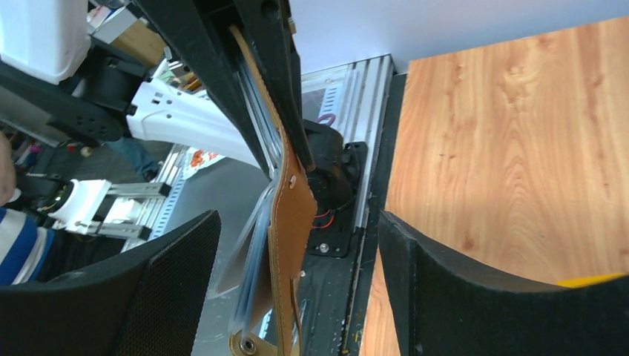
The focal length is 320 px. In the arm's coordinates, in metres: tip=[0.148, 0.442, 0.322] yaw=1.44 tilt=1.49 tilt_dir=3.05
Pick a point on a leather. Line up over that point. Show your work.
Leather: at (294, 211)
Going straight down, the gripper lands at: (298, 217)
Gap right in the image ≈ 0.000 m
Gap up in the image ≈ 0.002 m
Image right, in the arm's axes = (cos(yaw), sin(yaw)) = (cos(1.44), sin(1.44)) = (0.130, 0.991)
Image up, in the arm's axes = (-sin(yaw), cos(yaw)) = (-0.991, 0.130)
Move = gap right · image right + gap up · image up = 0.000 · (0.130, 0.991) + 0.002 · (-0.991, 0.130) = (-0.002, 0.000) m
Target = tip + move = (0.148, 0.442) + (-0.002, 0.000) = (0.146, 0.442) m
Distance to move = √((-0.002)² + 0.000²) = 0.002 m
Already lined up (within 0.02 m)? 0.002 < 0.02, so yes
